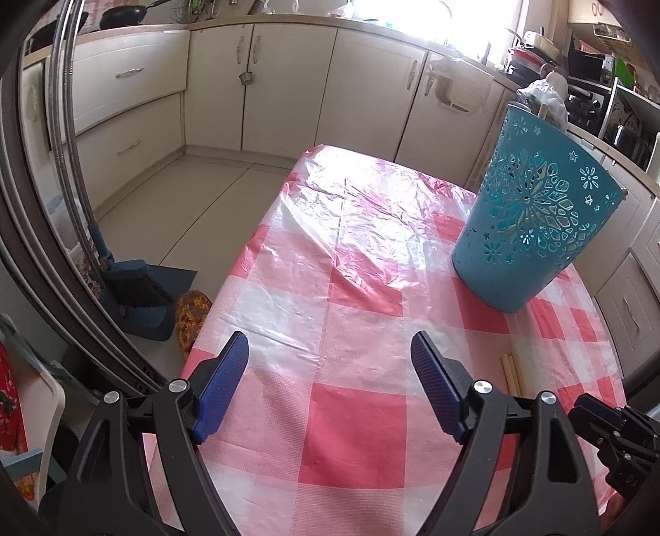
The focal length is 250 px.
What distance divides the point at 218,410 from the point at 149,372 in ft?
1.50

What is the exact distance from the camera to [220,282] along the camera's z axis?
2.250ft

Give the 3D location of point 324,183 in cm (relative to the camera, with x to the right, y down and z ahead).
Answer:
(-0.4, -9.4, 27.5)

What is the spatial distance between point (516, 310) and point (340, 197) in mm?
215

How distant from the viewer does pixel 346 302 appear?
6.68 inches

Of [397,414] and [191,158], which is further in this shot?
[191,158]

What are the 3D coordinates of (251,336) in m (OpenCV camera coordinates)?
(-0.044, 0.039, 0.137)

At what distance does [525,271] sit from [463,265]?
0.06 meters

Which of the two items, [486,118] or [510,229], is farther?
[486,118]

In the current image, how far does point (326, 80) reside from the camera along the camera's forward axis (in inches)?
33.42

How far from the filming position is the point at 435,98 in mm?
807

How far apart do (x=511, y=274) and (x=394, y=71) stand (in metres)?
1.00

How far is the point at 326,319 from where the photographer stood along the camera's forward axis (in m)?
0.16

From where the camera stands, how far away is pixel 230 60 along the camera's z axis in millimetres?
795

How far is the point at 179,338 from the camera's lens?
477mm

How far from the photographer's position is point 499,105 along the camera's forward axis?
0.74 meters

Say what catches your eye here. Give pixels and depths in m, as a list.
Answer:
- checked tablecloth (351,433): 0.109 m

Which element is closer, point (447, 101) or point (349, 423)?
point (349, 423)
